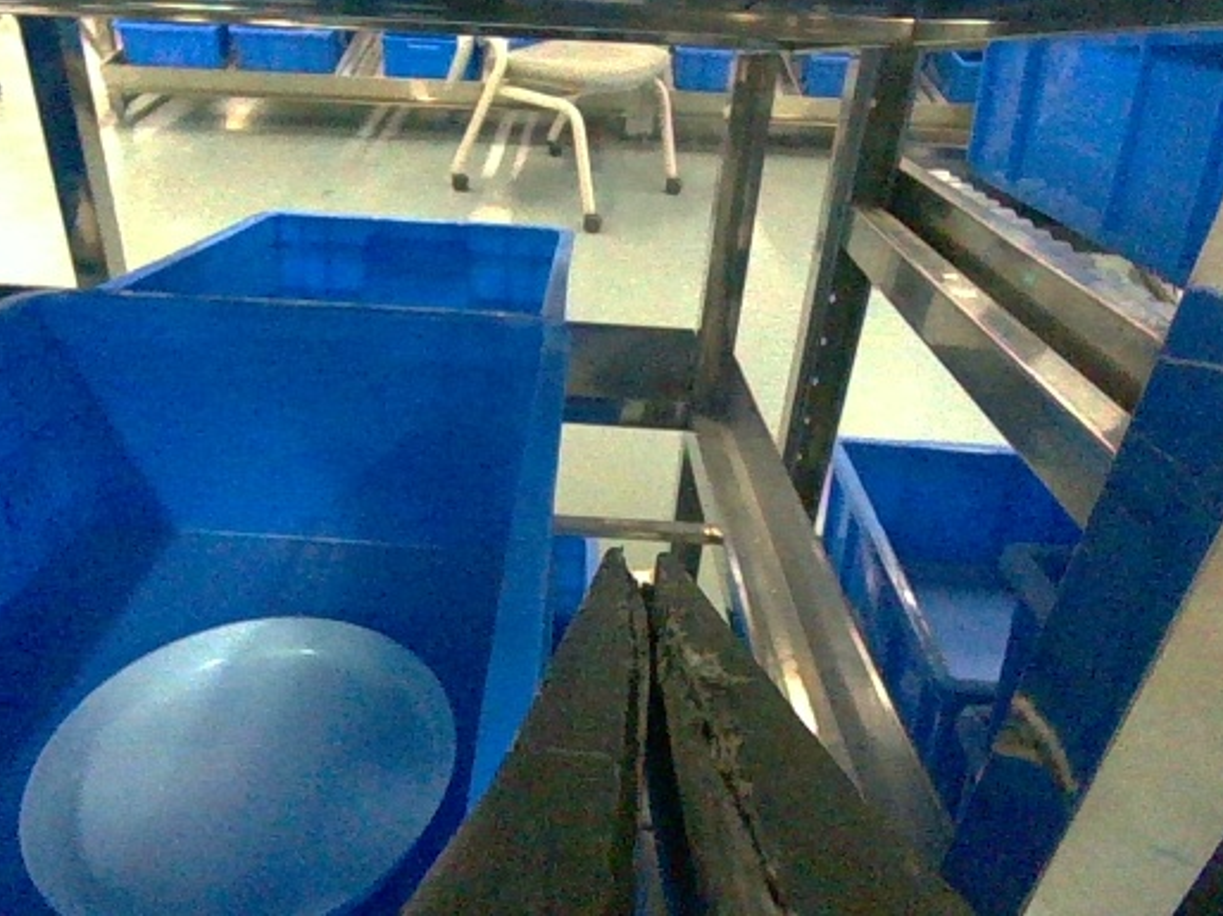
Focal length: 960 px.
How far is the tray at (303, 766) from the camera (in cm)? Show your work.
Physical size ≈ 18.8 cm
Edge pixels: (34, 766), (455, 766)
Size in the image = 455 − 34 = 421 px
Depth = focal length × physical size ÷ size in the image = 960 × 18.8 ÷ 421 = 42.9 cm
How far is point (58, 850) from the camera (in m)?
0.399
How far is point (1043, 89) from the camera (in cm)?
79.6
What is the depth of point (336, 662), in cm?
51.2
